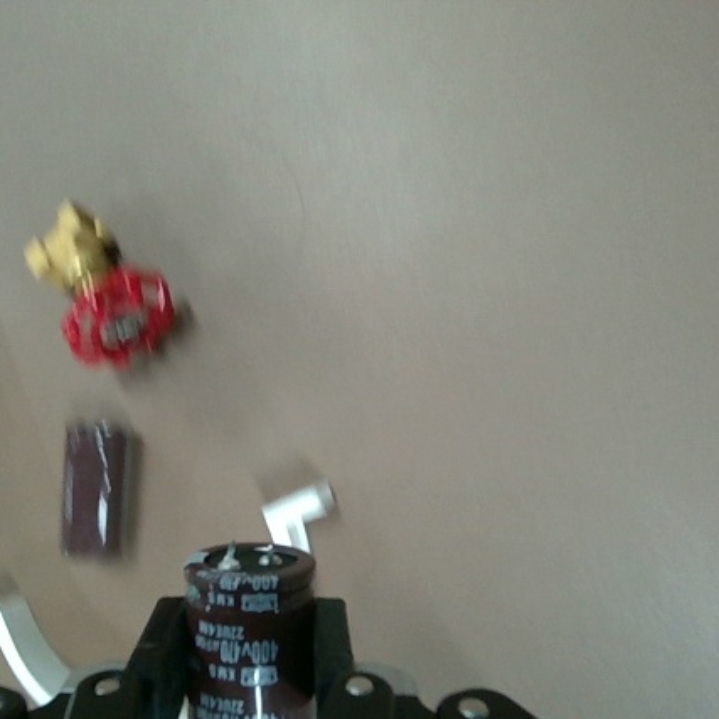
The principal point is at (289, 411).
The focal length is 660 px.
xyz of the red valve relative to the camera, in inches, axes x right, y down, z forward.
(-2.8, -1.6, 11.0)
